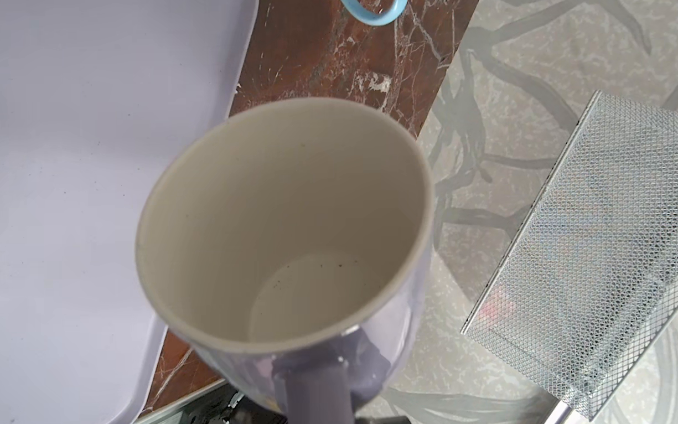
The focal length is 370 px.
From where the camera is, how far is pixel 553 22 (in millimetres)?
616

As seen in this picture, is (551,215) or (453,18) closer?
(453,18)

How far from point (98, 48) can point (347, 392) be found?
20.5 cm

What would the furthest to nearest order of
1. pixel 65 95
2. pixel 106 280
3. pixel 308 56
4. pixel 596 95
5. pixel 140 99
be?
1. pixel 596 95
2. pixel 308 56
3. pixel 106 280
4. pixel 140 99
5. pixel 65 95

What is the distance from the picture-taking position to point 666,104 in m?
0.56

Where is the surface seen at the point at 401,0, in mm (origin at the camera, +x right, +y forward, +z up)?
(36, 238, 119)

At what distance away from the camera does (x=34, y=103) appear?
176mm

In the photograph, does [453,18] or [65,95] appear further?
[453,18]

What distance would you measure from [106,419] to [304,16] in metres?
0.36

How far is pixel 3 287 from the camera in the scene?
0.20 metres

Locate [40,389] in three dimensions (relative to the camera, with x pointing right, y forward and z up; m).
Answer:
(-0.211, 0.238, -0.117)

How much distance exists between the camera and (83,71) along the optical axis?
189mm

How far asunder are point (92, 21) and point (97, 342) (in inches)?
8.22

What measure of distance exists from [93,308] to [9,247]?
2.99 inches

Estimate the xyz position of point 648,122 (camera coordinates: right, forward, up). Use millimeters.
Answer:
(393, 521, 105)

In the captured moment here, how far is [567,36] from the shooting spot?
0.61m

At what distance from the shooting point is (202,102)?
10.07 inches

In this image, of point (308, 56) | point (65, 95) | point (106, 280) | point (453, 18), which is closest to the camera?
point (65, 95)

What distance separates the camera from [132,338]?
29.0 centimetres

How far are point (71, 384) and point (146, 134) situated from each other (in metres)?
0.19

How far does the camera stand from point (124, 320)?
0.907 feet

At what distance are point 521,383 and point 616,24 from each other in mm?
523

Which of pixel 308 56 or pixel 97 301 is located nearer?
pixel 97 301
